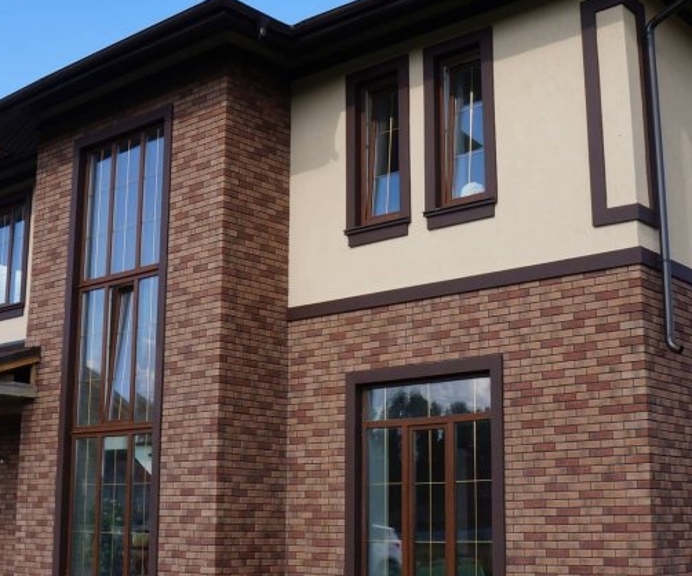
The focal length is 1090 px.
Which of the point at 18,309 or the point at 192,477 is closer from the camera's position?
the point at 192,477

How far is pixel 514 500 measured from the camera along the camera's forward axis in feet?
29.2

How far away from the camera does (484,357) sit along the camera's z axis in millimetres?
9311

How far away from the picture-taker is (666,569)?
830cm

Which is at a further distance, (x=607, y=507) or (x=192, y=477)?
(x=192, y=477)

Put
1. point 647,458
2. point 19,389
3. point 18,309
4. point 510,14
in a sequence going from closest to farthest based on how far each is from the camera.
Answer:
1. point 647,458
2. point 510,14
3. point 19,389
4. point 18,309

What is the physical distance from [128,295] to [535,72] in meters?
4.71

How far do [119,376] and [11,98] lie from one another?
135 inches

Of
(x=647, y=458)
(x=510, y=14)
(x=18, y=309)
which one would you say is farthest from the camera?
(x=18, y=309)

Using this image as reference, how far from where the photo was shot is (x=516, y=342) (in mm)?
9153

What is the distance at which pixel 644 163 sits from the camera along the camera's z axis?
29.4ft

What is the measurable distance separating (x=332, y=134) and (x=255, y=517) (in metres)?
3.82

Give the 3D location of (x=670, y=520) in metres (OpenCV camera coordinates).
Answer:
(2.49, 1.78, 8.45)

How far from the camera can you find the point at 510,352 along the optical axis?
30.1 feet

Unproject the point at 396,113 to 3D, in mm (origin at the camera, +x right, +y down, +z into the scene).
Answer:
(484, -1688, 10617)

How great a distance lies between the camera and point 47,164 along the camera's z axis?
12.5m

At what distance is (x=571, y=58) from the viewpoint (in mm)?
9325

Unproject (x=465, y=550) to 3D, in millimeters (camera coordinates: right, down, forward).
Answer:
(1004, 2215, 9192)

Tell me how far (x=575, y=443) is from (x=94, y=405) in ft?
17.0

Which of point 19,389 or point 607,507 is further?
point 19,389

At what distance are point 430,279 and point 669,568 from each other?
3142 millimetres

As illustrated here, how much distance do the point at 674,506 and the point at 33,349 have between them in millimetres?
6936

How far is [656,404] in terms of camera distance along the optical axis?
849 cm
